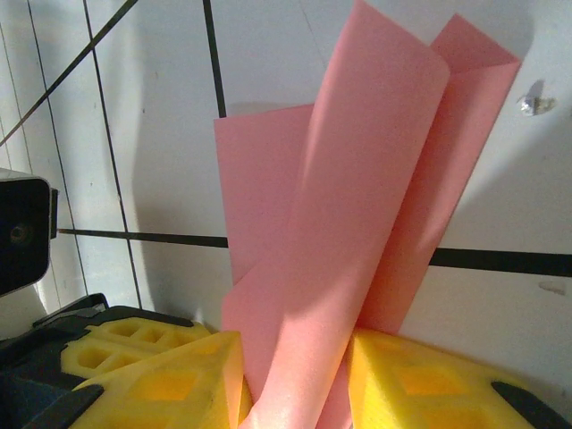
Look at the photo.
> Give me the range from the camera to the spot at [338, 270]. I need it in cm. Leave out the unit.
8.2
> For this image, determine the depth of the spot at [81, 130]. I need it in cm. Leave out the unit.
21.2
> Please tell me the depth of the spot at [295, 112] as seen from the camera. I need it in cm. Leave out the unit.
9.3
